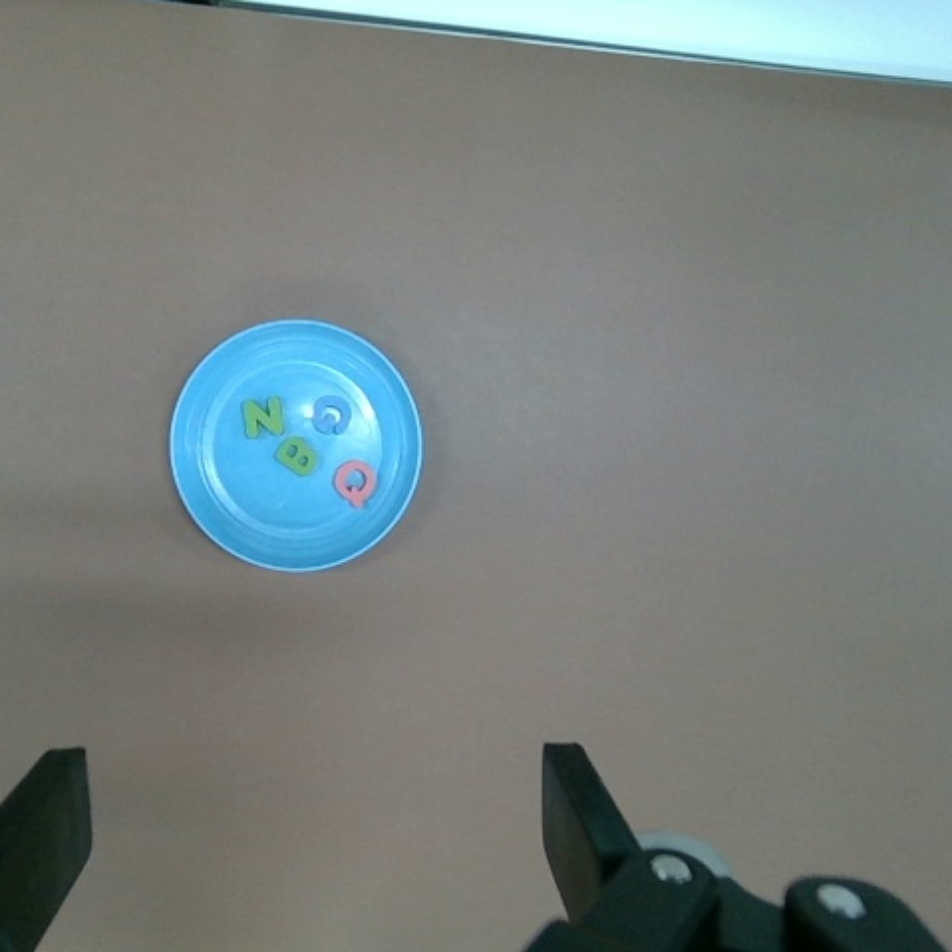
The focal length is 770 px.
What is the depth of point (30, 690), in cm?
63.1
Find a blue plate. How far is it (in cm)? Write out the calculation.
Pixel: (297, 440)
Edge pixels: (296, 320), (296, 571)
Apparent span = 571 - 320 = 251 px
Real span ≈ 19.9 cm
Depth = focal length × real span / apparent span = 770 × 19.9 / 251 = 61.0 cm
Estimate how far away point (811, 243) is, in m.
0.636
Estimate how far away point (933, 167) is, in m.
0.637
